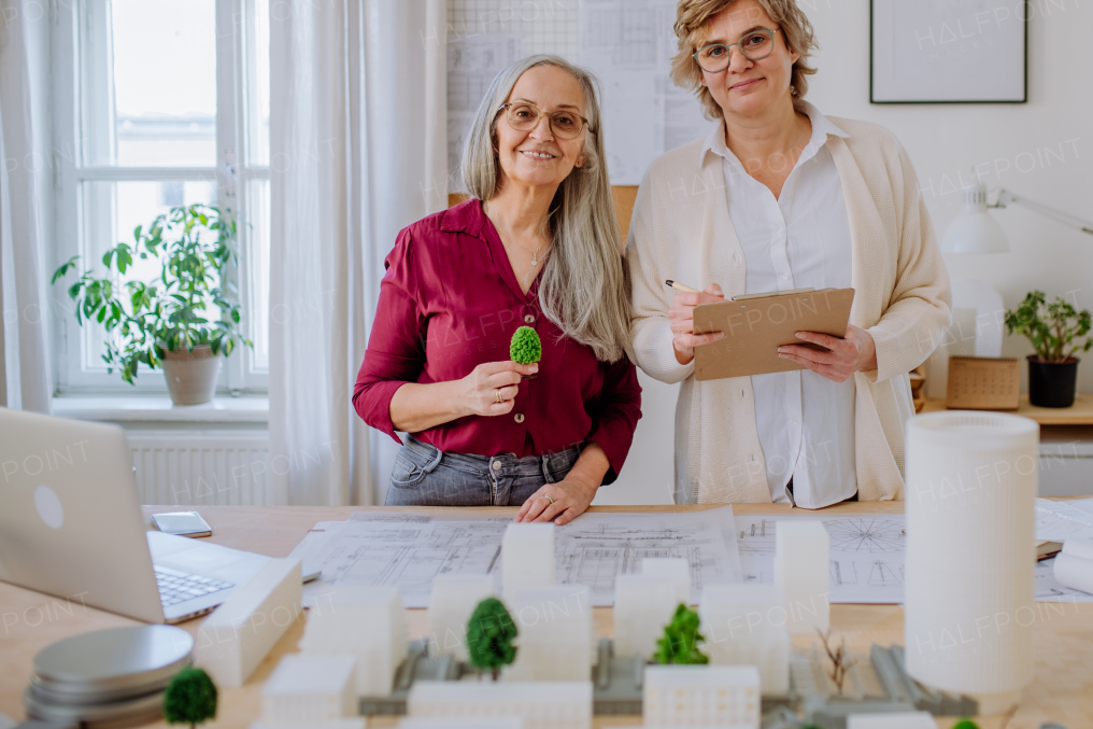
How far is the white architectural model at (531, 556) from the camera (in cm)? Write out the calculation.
Endpoints: (508, 525), (508, 600)
Real size ≈ 9.7 cm
Apparent size = 600 − 525 = 75 px
Focal length ≈ 900 px
Depth = focal length × real size ÷ apparent size = 900 × 9.7 ÷ 75 = 116.4 cm
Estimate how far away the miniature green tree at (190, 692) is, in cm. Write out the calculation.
Endpoints: (191, 666), (191, 725)
Real size ≈ 5.9 cm
Apparent size = 725 − 666 = 59 px
Depth = focal length × real size ÷ apparent size = 900 × 5.9 ÷ 59 = 90.0 cm
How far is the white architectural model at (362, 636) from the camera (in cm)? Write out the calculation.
Endpoints: (362, 585), (362, 696)
Real size ≈ 12.3 cm
Apparent size = 696 − 585 = 111 px
Depth = focal length × real size ÷ apparent size = 900 × 12.3 ÷ 111 = 99.7 cm
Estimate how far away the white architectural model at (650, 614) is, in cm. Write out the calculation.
Endpoints: (647, 557), (647, 659)
Real size ≈ 11.9 cm
Apparent size = 659 − 557 = 102 px
Depth = focal length × real size ÷ apparent size = 900 × 11.9 ÷ 102 = 105.0 cm
